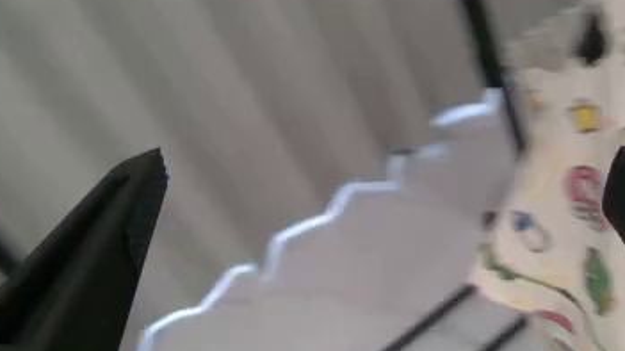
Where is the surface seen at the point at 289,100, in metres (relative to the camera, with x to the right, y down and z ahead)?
(-0.054, -0.181, 1.423)

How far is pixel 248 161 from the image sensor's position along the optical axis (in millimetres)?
1448

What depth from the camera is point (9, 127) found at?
117.7cm

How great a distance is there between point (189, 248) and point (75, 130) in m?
0.399

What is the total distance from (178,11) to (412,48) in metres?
0.600

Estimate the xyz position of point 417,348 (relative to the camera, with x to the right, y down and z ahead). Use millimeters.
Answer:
(209, 343, 1123)

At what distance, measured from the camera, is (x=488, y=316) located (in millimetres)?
1110

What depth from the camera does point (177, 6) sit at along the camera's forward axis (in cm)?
123.7

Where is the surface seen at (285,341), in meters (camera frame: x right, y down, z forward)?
(-0.057, 0.374, 1.293)

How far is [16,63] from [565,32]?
1.025 m

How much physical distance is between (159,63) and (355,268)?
64.9 centimetres

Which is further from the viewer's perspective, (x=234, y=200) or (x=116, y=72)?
(x=234, y=200)

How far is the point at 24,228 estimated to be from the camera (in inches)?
49.18

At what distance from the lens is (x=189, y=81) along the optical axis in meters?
1.317

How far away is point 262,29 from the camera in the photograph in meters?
1.334

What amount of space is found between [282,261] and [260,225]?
0.359 ft

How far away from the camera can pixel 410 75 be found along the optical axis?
1521 millimetres

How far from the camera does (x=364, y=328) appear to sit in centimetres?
123.0

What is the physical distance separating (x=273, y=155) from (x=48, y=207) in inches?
20.54

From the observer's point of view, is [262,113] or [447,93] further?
[447,93]

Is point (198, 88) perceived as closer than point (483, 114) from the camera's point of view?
Yes
